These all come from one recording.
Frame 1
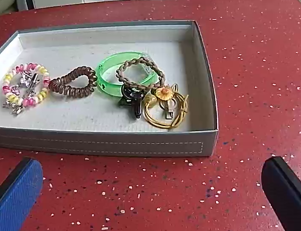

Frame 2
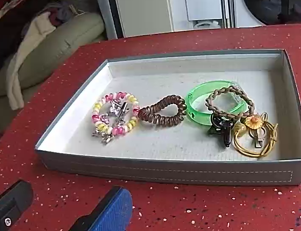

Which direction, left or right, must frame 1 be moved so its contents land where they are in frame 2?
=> right
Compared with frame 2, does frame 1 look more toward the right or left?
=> right
